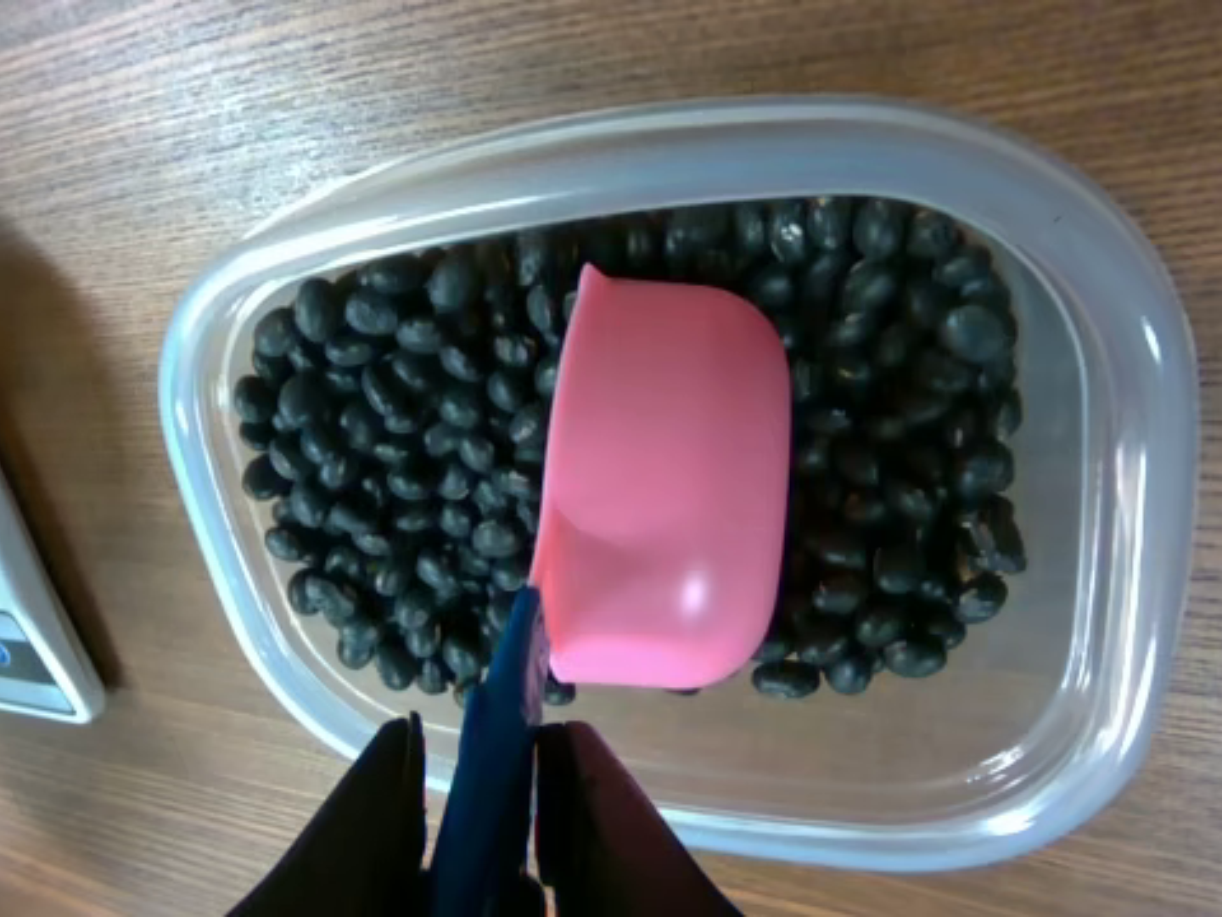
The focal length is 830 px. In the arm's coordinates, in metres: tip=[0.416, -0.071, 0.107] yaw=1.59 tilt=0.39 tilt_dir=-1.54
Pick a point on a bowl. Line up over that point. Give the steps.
Bowl: pixel (966, 803)
Where the gripper would land: (582, 592)
Error right in the picture ~ 0.059 m
Error up in the picture ~ -0.028 m
Picture right, in the arm's axes = (cos(yaw), sin(yaw)) = (cos(1.59), sin(1.59)) = (-0.019, 1.000)
Picture up, in the arm's axes = (-sin(yaw), cos(yaw)) = (-1.000, -0.019)
Move = error right * picture right + error up * picture up = 0.059 * (-0.019, 1.000) + (-0.028) * (-1.000, -0.019) = (0.027, 0.060) m
Target = tip + move = (0.416, -0.071) + (0.027, 0.060) = (0.443, -0.011) m
Length of the move = sqrt(0.027**2 + 0.060**2) = 0.066 m
Lined up before the move (within 0.02 m)? 0.066 >= 0.02, so no
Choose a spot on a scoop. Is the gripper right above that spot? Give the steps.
Scoop: pixel (665, 459)
Where the gripper would land: (582, 592)
Error right in the picture ~ 0.008 m
Error up in the picture ~ 0.018 m
Picture right, in the arm's axes = (cos(yaw), sin(yaw)) = (cos(1.59), sin(1.59)) = (-0.019, 1.000)
Picture up, in the arm's axes = (-sin(yaw), cos(yaw)) = (-1.000, -0.019)
Move = error right * picture right + error up * picture up = 0.008 * (-0.019, 1.000) + 0.018 * (-1.000, -0.019) = (-0.018, 0.008) m
Target = tip + move = (0.416, -0.071) + (-0.018, 0.008) = (0.398, -0.063) m
Length of the move = sqrt((-0.018)**2 + 0.008**2) = 0.01970 m
Lined up (within 0.02 m)? 0.01970 < 0.02, so yes
